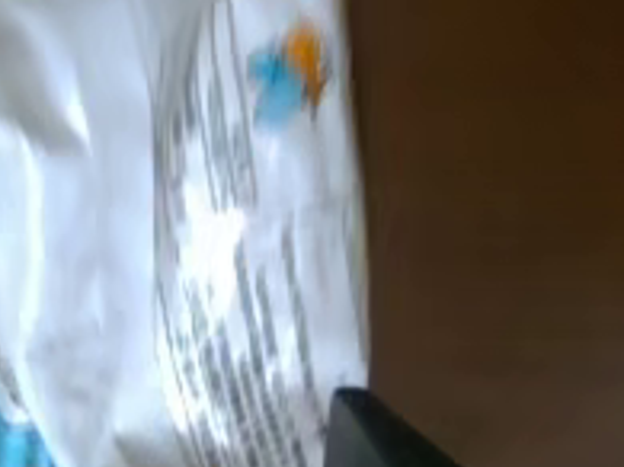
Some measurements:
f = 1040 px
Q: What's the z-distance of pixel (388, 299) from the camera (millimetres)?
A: approx. 239 millimetres
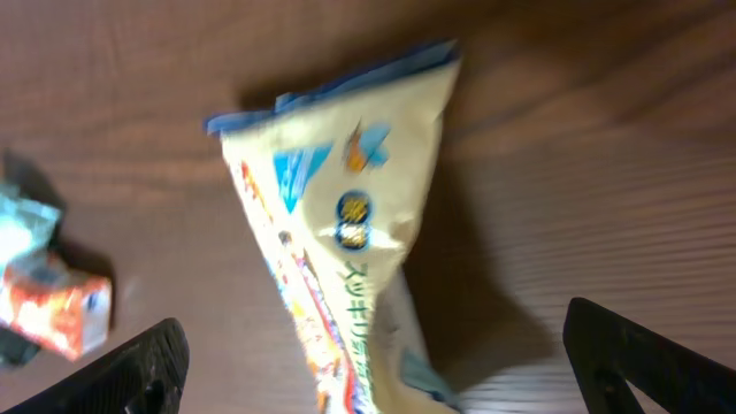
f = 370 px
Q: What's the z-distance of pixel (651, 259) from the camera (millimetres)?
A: approx. 168 millimetres
